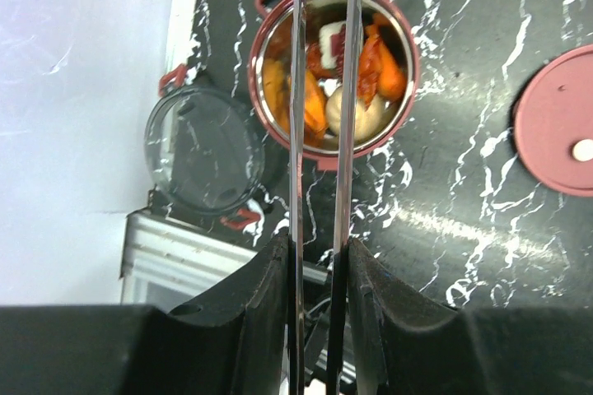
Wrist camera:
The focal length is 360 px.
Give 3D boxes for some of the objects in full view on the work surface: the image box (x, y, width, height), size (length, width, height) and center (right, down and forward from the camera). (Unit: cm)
glass pot lid: [145, 86, 119, 129], [14.4, 12.9, 4.0], [-10.5, -5.1, 42.4] cm

